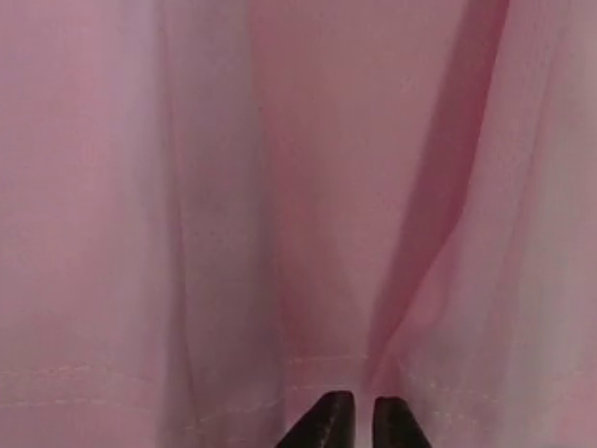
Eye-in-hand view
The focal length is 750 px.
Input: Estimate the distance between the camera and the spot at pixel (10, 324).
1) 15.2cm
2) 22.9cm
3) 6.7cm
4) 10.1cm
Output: 1) 15.2cm
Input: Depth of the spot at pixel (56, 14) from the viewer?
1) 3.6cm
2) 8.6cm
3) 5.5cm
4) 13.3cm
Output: 4) 13.3cm
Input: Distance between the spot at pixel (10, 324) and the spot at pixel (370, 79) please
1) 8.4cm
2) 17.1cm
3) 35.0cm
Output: 1) 8.4cm
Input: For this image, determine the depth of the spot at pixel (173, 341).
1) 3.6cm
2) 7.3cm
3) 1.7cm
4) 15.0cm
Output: 4) 15.0cm
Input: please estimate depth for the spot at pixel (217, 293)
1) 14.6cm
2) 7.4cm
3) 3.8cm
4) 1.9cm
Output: 1) 14.6cm
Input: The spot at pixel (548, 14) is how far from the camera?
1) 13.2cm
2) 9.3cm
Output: 1) 13.2cm
